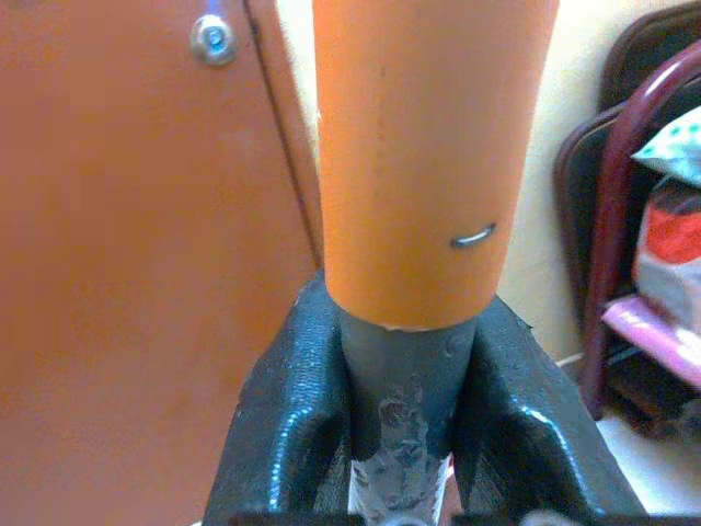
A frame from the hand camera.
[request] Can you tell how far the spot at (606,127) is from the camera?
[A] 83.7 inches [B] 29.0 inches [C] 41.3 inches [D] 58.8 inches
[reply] [B]
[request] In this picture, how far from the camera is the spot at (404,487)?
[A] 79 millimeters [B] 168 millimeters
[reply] [A]
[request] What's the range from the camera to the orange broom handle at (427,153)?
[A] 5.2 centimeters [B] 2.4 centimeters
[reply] [A]
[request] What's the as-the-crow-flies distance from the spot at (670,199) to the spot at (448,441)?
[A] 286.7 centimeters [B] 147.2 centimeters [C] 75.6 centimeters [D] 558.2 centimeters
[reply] [C]
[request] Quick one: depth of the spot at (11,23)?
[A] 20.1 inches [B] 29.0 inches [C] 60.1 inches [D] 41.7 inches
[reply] [A]
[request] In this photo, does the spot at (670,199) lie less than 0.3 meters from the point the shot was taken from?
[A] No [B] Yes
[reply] [A]
